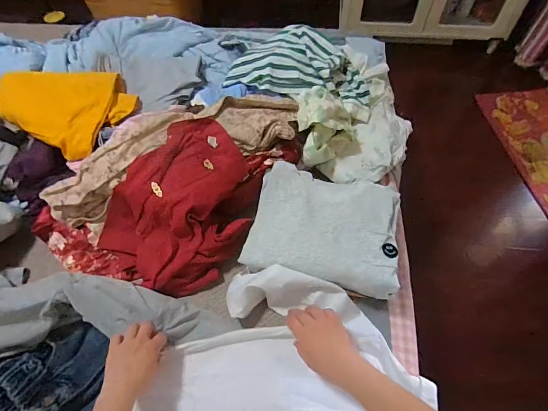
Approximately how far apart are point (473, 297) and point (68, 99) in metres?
1.985

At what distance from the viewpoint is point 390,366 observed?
56.0 cm

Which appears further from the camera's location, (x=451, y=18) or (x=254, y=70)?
(x=451, y=18)

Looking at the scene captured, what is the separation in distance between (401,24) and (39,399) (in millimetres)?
2052

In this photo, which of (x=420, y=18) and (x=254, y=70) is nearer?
(x=254, y=70)

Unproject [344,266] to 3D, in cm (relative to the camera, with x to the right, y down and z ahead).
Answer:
(12.1, 10.5, 56.8)

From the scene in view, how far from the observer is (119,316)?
22.43 inches

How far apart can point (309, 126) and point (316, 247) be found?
26.7cm

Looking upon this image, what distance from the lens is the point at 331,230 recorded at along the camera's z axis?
24.72 inches

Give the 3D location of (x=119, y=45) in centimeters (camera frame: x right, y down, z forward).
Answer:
(-45.3, -46.7, 97.0)

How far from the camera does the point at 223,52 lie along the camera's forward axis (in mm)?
1033

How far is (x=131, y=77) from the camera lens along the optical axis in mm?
914

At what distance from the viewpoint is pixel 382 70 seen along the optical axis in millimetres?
977

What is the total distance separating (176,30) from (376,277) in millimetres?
956

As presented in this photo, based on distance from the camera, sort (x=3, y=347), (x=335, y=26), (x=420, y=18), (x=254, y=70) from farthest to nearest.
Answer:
(x=335, y=26) → (x=420, y=18) → (x=254, y=70) → (x=3, y=347)

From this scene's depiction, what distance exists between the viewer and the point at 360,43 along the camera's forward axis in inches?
42.14

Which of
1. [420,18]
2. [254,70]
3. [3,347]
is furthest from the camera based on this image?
[420,18]

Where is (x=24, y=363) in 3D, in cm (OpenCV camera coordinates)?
(-39.1, 24.8, 52.0)

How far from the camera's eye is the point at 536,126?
5.046ft

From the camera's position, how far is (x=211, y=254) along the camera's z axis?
2.132 ft

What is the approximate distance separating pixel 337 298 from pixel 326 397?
0.159 meters

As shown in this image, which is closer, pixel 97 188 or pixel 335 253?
pixel 335 253

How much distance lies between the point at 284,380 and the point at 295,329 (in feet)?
0.328
